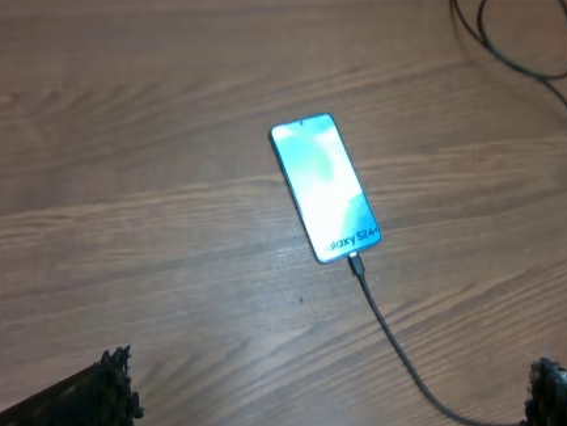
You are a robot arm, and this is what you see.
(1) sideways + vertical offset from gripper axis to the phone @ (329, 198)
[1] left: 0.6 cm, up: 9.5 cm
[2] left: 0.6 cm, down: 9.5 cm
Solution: [2] left: 0.6 cm, down: 9.5 cm
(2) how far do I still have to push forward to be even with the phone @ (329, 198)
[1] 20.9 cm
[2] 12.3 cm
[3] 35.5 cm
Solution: [3] 35.5 cm
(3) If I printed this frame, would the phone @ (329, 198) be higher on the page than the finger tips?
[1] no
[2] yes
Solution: [2] yes
